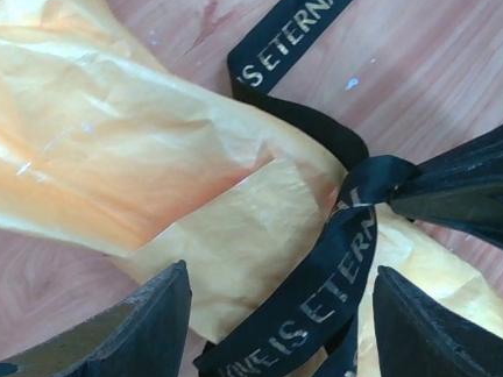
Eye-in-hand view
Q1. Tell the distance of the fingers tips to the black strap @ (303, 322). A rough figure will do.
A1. approx. 2 cm

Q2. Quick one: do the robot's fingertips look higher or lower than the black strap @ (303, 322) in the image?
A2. higher

